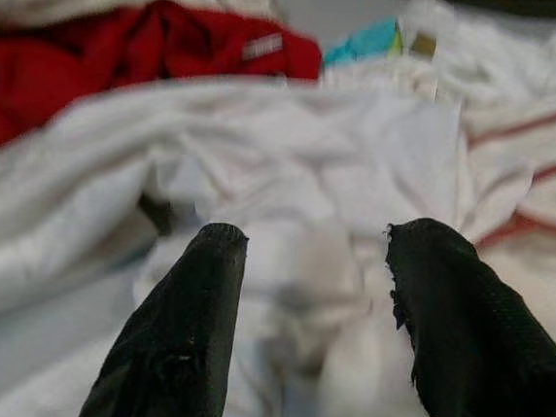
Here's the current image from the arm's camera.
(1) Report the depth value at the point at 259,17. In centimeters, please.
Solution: Roughly 37.0 cm
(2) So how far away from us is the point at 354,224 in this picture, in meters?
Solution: Roughly 0.164 m
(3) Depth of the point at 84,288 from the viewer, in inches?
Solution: Roughly 8.2 in
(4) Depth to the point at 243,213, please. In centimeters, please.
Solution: Roughly 17.9 cm
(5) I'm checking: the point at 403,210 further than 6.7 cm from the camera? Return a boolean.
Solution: True
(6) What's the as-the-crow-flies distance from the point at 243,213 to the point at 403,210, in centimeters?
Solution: Roughly 7.1 cm
